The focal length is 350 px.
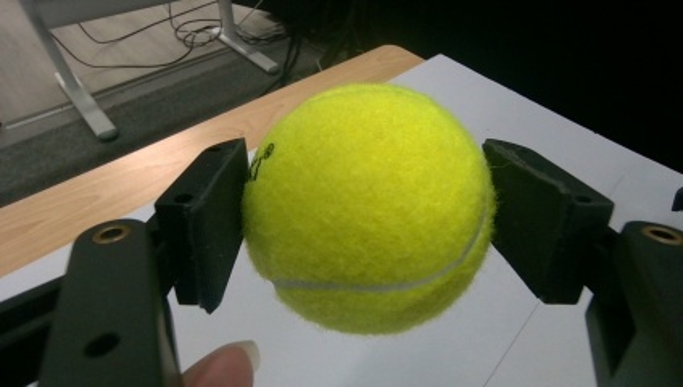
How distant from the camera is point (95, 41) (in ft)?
5.62

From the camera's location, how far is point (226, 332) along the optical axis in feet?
0.81

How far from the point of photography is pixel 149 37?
1.81m

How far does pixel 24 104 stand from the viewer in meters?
1.38

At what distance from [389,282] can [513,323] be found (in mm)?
243

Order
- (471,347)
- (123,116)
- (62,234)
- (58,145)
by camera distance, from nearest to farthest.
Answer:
(471,347), (62,234), (58,145), (123,116)

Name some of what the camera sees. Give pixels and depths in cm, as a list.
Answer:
- ball (366, 205): 7.9 cm

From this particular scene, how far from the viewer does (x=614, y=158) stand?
0.42m

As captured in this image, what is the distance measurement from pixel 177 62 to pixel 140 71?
0.567 ft

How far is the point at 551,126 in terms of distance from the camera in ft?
1.49

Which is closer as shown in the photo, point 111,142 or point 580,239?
point 580,239

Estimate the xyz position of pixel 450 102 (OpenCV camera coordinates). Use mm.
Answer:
(149, -122, 470)

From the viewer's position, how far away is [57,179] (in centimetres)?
114.4

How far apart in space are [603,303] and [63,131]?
166.0 cm

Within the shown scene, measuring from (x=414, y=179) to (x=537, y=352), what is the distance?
0.26 meters

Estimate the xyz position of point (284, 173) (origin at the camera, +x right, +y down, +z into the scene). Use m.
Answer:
(-0.014, -0.005, 0.088)

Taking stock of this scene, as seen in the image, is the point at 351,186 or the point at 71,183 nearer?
the point at 351,186

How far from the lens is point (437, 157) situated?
0.276ft
